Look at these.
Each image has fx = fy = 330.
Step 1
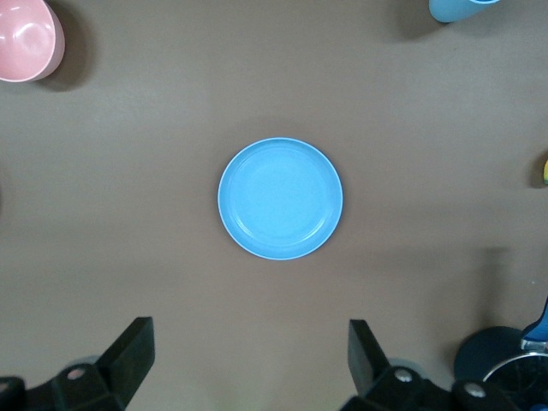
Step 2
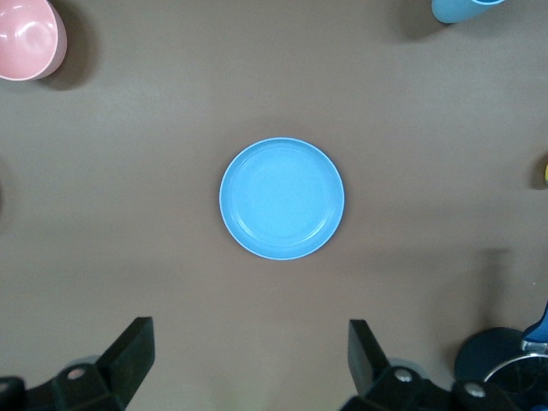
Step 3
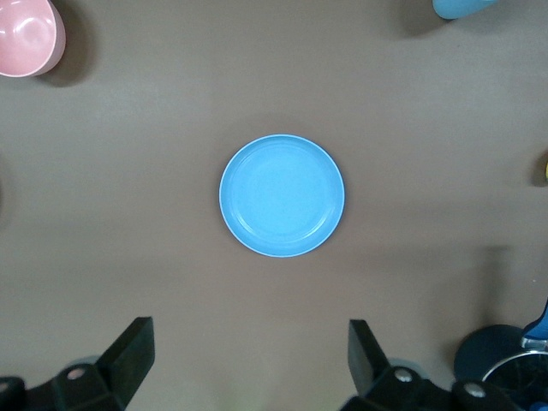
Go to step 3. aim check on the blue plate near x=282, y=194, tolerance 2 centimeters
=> No.
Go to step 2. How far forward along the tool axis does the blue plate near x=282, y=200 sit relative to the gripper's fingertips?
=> 38.4 centimeters.
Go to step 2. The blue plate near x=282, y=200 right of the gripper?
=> Yes.
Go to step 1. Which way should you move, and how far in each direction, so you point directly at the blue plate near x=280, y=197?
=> 2.1 centimeters to the right and 3.1 centimeters up.
